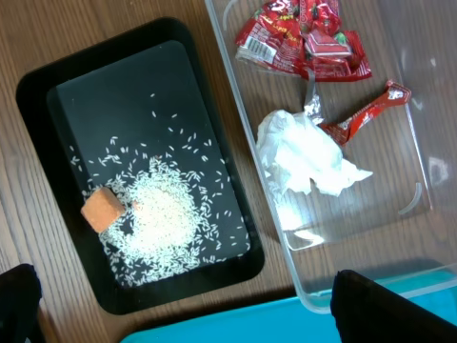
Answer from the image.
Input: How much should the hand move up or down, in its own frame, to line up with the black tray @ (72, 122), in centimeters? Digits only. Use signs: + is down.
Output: 2.9
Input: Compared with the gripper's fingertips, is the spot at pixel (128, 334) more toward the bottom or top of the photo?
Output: bottom
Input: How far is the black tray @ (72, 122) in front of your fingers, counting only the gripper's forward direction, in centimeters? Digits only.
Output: 26.2
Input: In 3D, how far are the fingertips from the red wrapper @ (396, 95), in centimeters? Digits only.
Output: 30.7
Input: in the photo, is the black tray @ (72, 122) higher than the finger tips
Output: yes
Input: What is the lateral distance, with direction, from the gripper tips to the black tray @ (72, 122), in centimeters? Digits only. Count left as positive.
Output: 12.7
